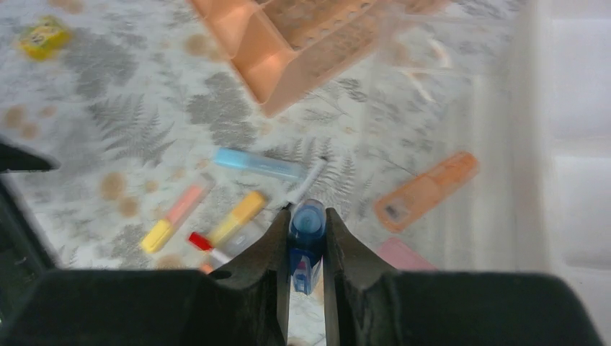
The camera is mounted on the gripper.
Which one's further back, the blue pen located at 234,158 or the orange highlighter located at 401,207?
The blue pen, I'd say.
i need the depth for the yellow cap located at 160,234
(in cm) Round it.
It's about 38 cm away.
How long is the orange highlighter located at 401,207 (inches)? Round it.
Roughly 3 in.
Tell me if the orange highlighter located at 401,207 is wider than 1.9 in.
No.
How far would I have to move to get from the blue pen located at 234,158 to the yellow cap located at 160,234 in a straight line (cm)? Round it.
~13 cm
